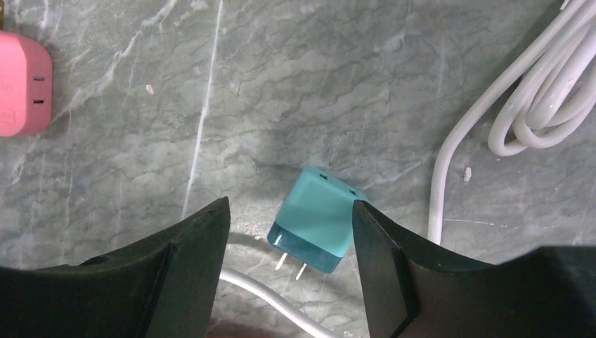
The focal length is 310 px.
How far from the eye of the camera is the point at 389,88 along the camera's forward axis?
0.544ft

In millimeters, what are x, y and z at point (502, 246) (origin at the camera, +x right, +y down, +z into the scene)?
(119, 47, 180)

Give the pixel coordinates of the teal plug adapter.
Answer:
(313, 228)

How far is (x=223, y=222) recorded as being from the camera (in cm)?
13.9

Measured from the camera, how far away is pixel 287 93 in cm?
17.0

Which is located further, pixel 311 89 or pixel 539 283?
pixel 311 89

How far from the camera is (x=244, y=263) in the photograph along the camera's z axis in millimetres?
195

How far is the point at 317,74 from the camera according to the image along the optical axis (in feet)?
0.548

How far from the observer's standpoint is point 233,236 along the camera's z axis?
0.627 feet

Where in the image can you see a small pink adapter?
(20, 84)

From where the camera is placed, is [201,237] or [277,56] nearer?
[201,237]

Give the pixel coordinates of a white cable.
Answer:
[436, 205]

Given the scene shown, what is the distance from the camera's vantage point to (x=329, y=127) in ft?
0.566

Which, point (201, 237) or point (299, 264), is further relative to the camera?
point (299, 264)

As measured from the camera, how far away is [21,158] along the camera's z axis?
0.190 m

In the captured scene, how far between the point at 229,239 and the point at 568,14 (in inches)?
8.33

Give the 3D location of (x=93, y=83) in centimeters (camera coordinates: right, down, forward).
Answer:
(-12.3, -4.9, 17.7)

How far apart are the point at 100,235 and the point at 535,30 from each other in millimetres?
280

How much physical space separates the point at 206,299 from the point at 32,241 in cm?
17.0

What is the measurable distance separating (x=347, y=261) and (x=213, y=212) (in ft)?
0.326
